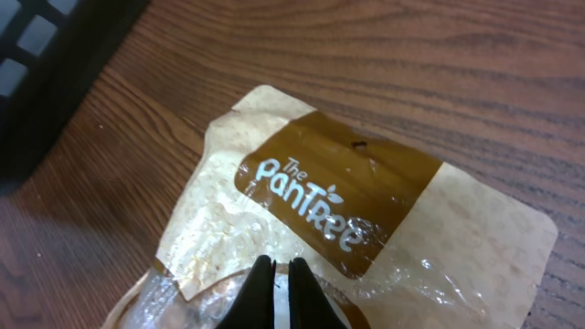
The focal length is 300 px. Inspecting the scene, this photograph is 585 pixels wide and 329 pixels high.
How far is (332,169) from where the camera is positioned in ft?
0.41

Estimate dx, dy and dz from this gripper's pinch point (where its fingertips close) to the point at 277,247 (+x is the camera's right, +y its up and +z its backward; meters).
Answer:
(-0.005, 0.000, -0.030)

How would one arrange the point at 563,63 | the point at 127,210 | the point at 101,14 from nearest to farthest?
the point at 563,63 < the point at 127,210 < the point at 101,14

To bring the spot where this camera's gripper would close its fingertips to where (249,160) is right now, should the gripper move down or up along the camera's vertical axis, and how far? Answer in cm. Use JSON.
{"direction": "up", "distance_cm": 3.6}

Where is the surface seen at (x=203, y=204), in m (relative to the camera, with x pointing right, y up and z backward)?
(-0.039, -0.019, -0.134)

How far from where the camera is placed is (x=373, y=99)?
15.5 centimetres

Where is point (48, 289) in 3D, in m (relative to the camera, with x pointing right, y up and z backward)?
(-0.168, -0.088, -0.205)

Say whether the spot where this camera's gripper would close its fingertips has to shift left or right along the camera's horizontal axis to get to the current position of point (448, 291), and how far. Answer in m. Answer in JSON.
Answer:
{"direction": "right", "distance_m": 0.053}

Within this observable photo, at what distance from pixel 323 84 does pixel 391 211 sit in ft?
0.29

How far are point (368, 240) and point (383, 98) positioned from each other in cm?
7.8

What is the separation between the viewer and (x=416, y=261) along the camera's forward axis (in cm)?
10.3

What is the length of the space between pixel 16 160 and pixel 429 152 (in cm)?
31.0

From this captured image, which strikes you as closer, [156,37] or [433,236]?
[433,236]

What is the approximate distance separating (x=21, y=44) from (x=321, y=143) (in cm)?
22.5

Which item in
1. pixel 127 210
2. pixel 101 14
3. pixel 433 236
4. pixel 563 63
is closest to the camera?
pixel 433 236

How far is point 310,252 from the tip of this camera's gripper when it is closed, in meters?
0.03

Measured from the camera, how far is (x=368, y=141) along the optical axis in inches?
5.62

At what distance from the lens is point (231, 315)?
60 millimetres

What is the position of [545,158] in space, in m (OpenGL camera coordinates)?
(0.103, 0.002, -0.118)

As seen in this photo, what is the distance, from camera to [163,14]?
25.5 centimetres

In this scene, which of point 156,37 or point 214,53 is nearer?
point 214,53

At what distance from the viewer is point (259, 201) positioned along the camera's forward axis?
5.15 inches

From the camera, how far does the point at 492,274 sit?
0.317 feet

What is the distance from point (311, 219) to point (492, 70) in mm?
109

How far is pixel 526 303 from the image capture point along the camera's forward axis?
9.2 cm

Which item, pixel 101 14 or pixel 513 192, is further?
pixel 101 14

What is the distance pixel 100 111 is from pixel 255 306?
0.25m
